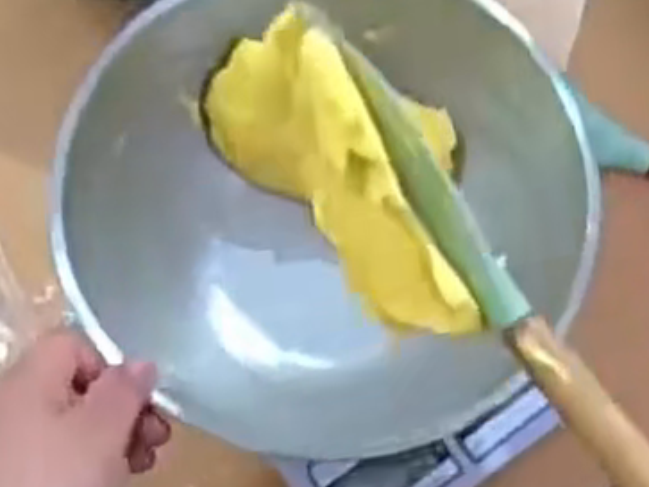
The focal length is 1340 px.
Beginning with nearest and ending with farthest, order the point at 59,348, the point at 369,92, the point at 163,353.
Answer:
the point at 369,92 → the point at 59,348 → the point at 163,353

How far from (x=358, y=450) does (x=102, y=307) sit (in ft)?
0.429

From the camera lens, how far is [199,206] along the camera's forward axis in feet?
2.011

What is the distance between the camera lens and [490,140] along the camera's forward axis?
2.003ft

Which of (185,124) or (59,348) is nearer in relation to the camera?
(59,348)

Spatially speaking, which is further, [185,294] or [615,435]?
[185,294]

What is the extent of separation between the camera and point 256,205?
2.045ft

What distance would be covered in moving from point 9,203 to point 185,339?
0.427ft

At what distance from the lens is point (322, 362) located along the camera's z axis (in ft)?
2.023

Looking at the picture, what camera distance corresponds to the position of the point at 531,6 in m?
0.722

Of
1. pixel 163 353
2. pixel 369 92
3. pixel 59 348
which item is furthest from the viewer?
pixel 163 353

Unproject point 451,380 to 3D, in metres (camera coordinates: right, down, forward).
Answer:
(0.058, 0.063, 0.619)

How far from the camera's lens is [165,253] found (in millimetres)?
605

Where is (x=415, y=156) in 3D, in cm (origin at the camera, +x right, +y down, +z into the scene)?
(3.0, -2.9, 44.1)

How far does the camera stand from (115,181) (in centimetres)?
59.5

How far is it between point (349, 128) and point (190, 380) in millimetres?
206

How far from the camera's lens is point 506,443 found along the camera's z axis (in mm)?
613

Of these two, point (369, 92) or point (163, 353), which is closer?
point (369, 92)

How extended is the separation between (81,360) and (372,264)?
0.128 m

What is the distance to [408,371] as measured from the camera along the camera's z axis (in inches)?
24.44

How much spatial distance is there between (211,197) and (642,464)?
0.250 meters

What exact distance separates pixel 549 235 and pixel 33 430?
26.2cm

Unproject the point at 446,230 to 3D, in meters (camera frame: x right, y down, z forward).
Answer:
(0.041, -0.005, 0.448)
